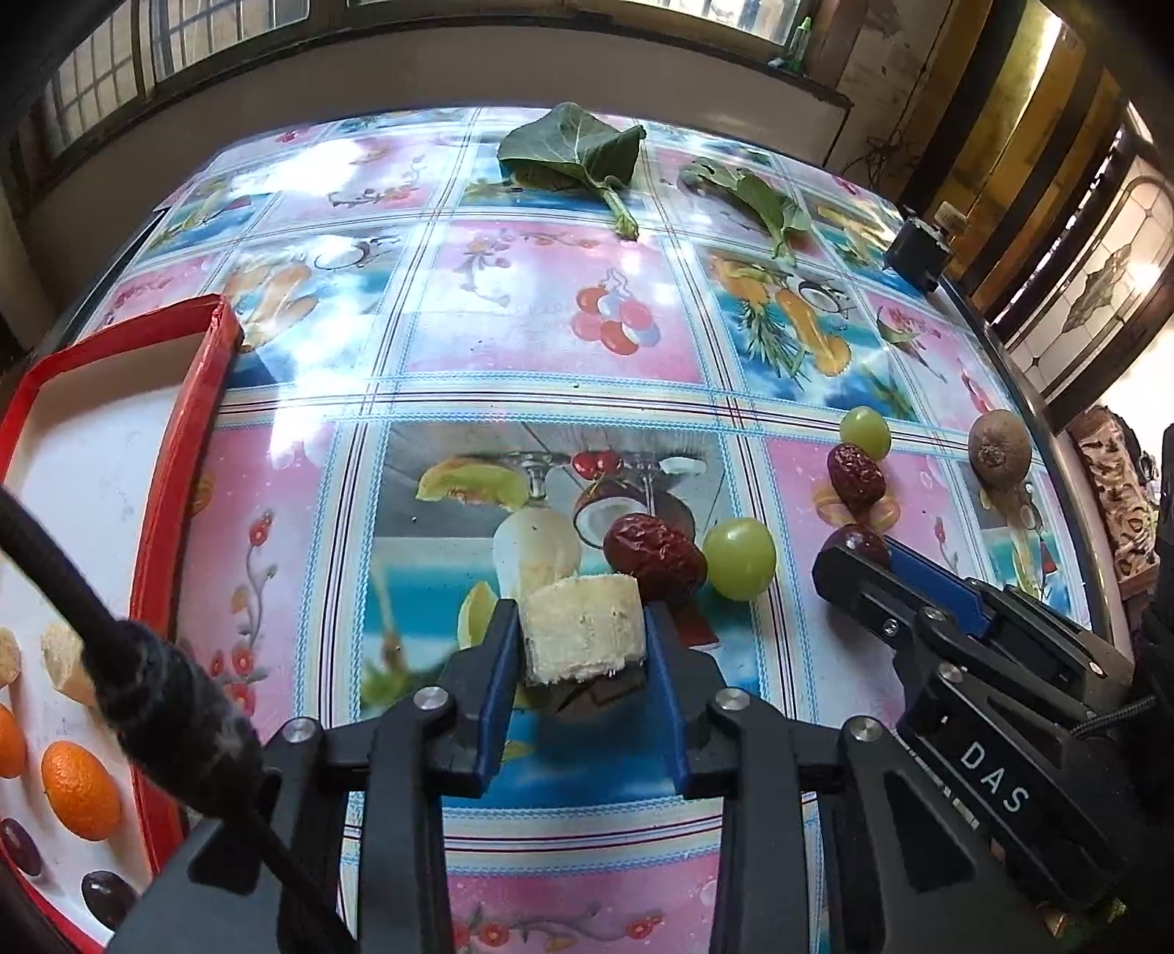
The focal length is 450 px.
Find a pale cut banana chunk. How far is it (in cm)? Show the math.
Location: (580, 624)
Endpoints: (524, 634), (644, 622)
Size in the image = √((644 - 524)² + (634 - 622)²) = 121 px
Physical size ≈ 2.9 cm
Distance = focal length · physical size / size in the image = 450 · 2.9 / 121 = 10.8 cm
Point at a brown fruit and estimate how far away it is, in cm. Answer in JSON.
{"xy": [853, 475], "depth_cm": 15.8}
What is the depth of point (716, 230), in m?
0.26
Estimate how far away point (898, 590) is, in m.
0.10
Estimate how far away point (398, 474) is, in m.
0.14
